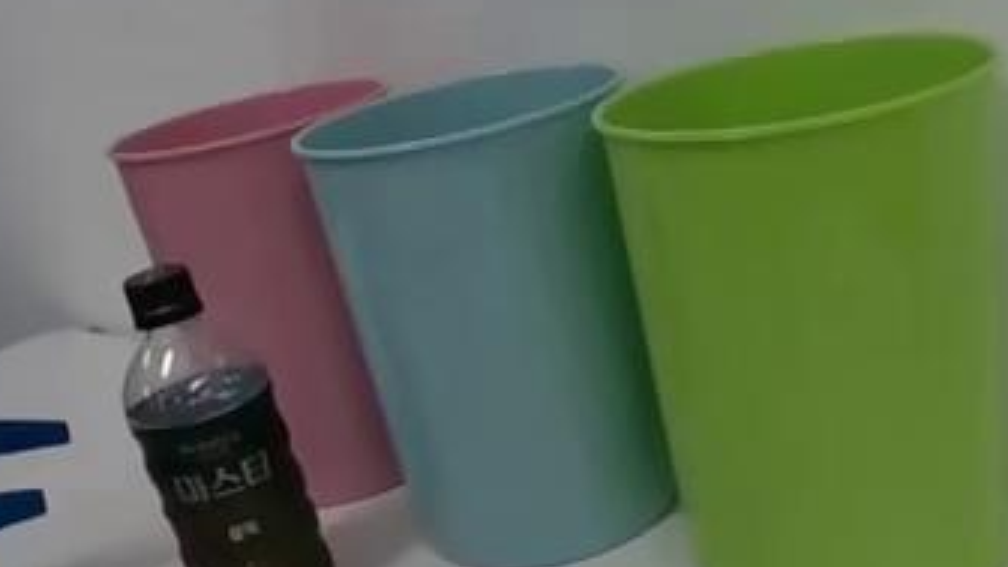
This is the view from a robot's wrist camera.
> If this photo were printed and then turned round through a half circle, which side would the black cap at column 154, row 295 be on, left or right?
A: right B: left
A
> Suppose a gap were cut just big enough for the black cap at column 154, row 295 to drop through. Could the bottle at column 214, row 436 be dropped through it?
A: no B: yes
A
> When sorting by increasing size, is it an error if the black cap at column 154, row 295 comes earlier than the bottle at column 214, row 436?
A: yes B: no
B
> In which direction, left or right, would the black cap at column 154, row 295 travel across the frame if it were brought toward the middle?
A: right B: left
A
